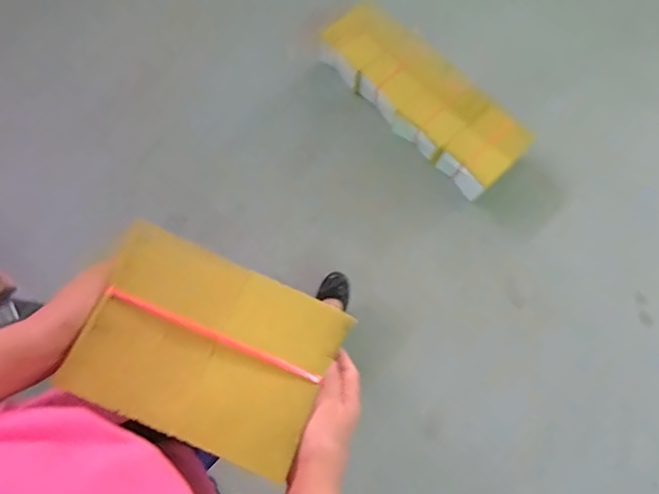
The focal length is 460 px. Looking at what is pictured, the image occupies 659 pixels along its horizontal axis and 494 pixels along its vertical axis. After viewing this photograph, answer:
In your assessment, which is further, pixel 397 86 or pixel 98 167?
pixel 98 167

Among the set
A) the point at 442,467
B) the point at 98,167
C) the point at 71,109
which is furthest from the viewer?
the point at 98,167

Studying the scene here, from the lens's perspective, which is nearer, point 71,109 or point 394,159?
point 394,159

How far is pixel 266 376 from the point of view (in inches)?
16.67

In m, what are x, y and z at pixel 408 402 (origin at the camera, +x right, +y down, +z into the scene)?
(0.229, 0.451, 1.334)

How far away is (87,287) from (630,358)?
1.342m

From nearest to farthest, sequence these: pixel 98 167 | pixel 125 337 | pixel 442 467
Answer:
pixel 125 337
pixel 442 467
pixel 98 167

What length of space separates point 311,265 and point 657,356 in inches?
37.61

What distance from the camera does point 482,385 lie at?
131.3 centimetres

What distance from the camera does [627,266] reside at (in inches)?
51.29

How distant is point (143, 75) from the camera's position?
1557 mm

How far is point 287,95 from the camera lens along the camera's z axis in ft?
4.299

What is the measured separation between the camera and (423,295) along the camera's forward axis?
53.88 inches

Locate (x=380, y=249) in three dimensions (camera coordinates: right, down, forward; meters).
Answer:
(0.146, 0.006, 1.329)

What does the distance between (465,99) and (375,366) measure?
0.786 metres

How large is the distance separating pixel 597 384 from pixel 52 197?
1865mm

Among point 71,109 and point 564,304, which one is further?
point 71,109

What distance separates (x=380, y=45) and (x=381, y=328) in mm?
793

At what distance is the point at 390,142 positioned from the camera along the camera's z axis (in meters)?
1.305

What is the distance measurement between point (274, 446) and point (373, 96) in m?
1.087

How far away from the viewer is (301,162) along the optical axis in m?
1.340

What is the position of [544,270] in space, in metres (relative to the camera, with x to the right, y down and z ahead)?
(0.620, 0.069, 1.330)

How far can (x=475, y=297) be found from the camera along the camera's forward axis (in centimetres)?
136.4
